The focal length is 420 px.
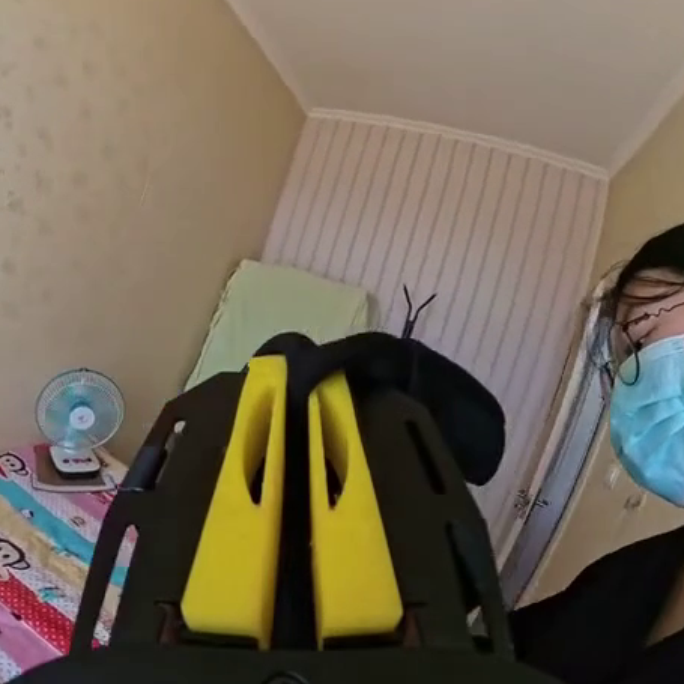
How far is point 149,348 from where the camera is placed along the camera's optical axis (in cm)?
195.8

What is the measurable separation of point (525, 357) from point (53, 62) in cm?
246.0

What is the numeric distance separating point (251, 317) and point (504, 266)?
1396mm

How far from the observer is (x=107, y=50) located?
1.168 m

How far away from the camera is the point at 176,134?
161.5 cm

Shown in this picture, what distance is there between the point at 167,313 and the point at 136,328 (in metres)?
0.203

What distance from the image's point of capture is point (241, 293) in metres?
2.301

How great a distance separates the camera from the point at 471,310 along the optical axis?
7.260 feet

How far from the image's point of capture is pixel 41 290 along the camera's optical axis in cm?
132.6

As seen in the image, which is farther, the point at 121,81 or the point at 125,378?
the point at 125,378

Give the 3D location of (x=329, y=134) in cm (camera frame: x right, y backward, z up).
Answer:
(-5.7, -237.5, 124.8)

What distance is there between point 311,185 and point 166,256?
3.262ft

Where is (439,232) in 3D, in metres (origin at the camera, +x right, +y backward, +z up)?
(0.536, -2.237, 0.597)

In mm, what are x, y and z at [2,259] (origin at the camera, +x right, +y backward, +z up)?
(-1156, -1140, 300)

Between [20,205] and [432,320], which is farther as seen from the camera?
[432,320]

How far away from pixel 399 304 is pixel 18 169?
1.864 metres

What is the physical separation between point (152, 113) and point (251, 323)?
3.900 feet

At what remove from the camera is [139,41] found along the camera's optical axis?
125.6cm

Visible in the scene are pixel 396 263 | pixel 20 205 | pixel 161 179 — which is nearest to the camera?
pixel 20 205

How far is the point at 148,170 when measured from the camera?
1.564m

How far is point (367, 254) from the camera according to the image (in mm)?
2320

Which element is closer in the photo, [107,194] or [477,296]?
[107,194]

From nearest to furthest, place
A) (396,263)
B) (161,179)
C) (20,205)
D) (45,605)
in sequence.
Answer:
(45,605)
(20,205)
(161,179)
(396,263)
